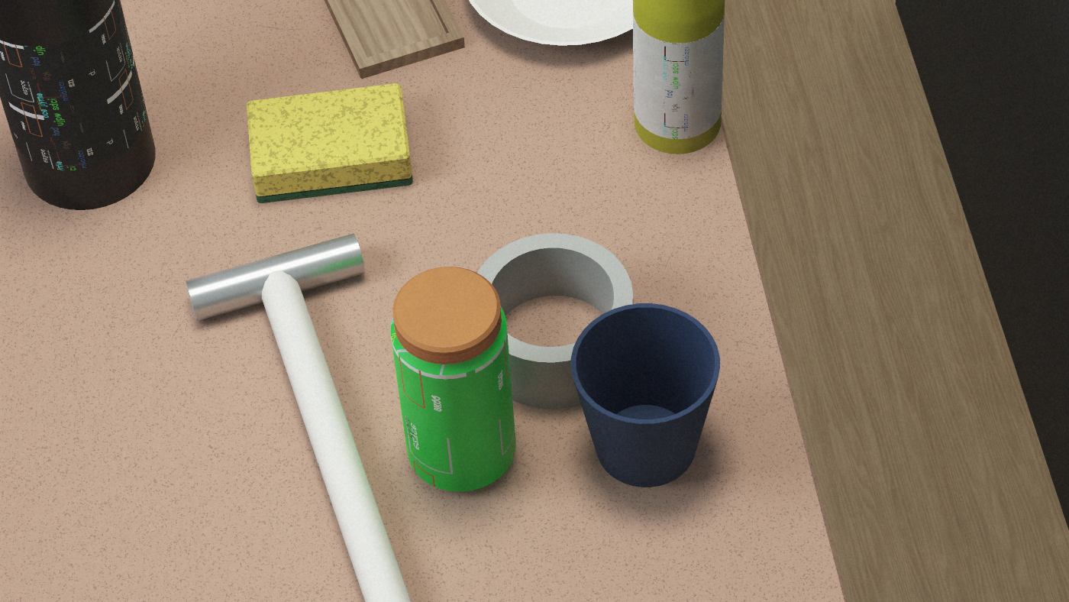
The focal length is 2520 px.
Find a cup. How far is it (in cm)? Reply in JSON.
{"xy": [645, 383], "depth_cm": 151.8}
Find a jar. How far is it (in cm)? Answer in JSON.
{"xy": [453, 378], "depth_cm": 140.5}
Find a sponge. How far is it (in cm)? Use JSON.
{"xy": [328, 143], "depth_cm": 163.5}
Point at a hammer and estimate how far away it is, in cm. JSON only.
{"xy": [314, 390], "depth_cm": 152.1}
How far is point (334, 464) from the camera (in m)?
1.488
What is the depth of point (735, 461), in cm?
150.8
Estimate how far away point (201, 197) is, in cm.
165.0
